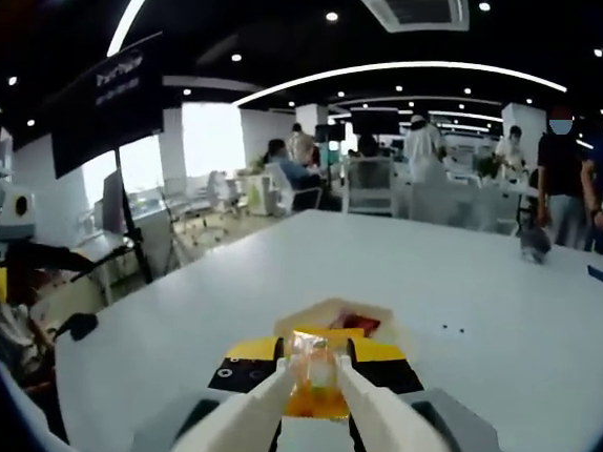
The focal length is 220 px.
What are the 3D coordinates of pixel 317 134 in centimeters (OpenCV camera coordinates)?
(27.6, -167.6, 381.0)

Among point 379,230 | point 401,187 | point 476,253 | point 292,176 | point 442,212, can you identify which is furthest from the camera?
point 292,176

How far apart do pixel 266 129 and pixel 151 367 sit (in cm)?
621.6

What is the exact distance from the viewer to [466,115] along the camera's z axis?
4209mm

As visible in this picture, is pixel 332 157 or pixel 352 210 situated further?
pixel 332 157

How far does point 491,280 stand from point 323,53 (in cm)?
405.2

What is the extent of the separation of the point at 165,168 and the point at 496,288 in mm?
5050

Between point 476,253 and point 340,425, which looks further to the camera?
point 476,253

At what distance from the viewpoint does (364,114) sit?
241.6 centimetres

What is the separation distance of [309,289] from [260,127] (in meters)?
5.938

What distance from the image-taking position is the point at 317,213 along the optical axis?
1049 millimetres

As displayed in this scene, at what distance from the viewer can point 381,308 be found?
1.096 feet

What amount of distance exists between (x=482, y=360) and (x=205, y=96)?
5.688 metres

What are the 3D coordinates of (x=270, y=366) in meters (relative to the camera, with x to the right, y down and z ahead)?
(-0.013, 0.055, 0.075)

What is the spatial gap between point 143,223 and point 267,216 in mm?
2451

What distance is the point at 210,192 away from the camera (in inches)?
120.11

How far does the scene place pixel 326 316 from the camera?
0.360m

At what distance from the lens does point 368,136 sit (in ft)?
5.714

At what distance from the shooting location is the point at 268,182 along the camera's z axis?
12.516 feet

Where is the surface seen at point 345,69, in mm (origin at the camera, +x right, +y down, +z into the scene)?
(699, -2727, 3129)

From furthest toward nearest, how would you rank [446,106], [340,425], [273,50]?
[446,106] → [273,50] → [340,425]

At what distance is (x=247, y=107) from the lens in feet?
17.327

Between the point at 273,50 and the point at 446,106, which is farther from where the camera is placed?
the point at 446,106
